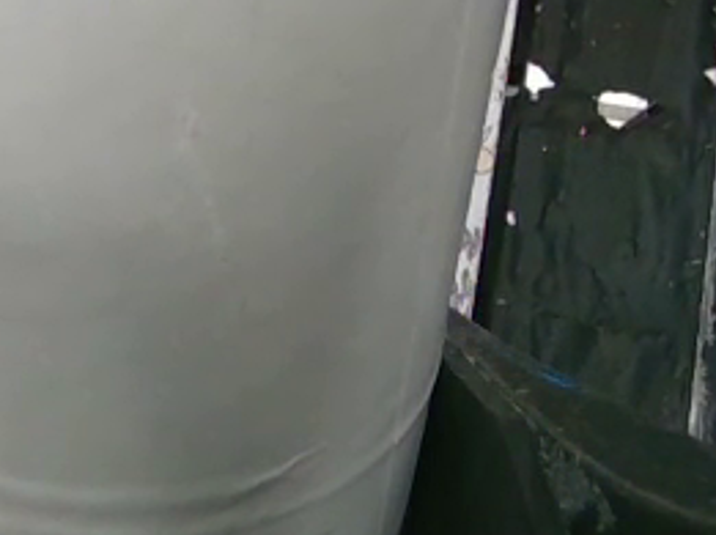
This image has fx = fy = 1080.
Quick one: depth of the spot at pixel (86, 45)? 5.8cm
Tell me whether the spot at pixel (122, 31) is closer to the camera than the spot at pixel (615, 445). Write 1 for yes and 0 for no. 1
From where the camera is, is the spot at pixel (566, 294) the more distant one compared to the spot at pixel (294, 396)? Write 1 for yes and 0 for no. 1
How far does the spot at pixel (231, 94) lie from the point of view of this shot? 6.3cm
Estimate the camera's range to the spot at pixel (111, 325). 7.2cm
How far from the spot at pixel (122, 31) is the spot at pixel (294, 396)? 3.5cm
